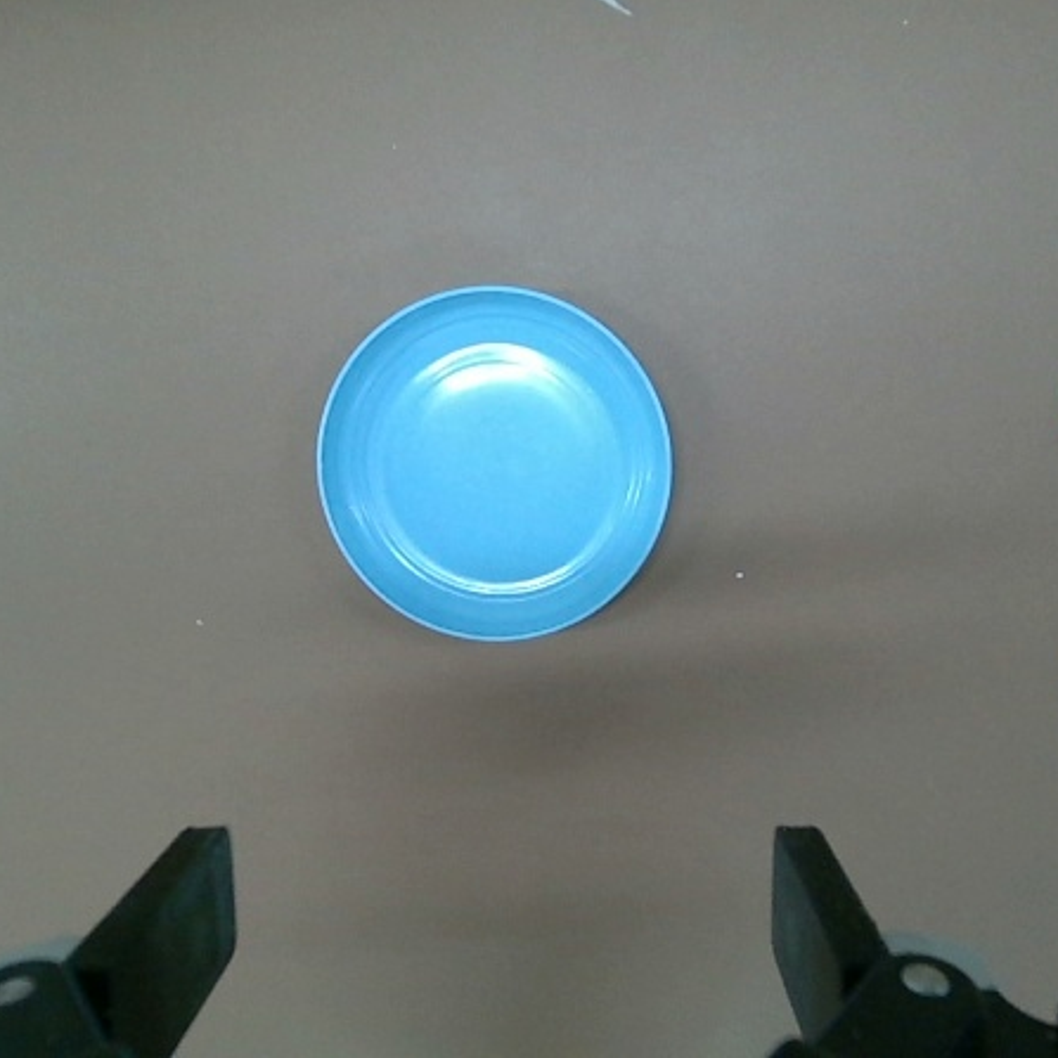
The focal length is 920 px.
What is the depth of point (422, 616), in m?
0.523
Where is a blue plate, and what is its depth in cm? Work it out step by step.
Location: (495, 465)
Edge pixels: (318, 463), (673, 463)
Span in pixels = 673 - 318 = 355 px
Real span: about 19.8 cm
Depth = focal length * real span / span in pixels = 920 * 19.8 / 355 = 51.3 cm
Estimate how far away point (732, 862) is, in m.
0.557
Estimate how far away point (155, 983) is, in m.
0.122
